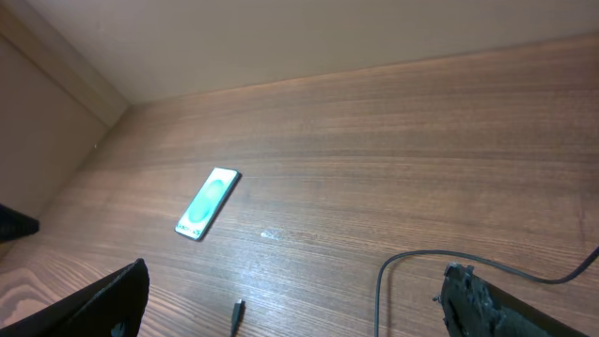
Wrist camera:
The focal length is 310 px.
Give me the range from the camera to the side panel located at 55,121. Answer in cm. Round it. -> ~83 cm
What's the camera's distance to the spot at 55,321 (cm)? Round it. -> ~6 cm
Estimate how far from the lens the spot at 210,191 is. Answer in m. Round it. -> ~0.57 m
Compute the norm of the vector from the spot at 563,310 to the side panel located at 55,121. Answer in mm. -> ~1109 mm
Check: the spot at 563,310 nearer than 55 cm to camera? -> yes
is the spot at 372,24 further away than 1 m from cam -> no
